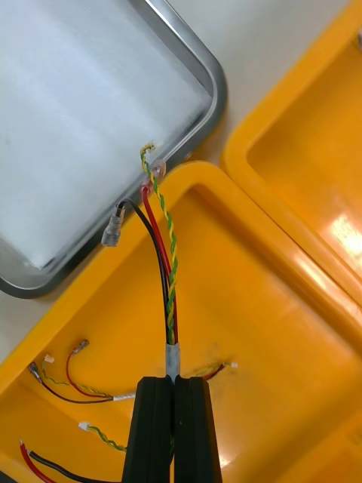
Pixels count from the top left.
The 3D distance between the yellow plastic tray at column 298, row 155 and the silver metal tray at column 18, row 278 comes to 10.7 inches.
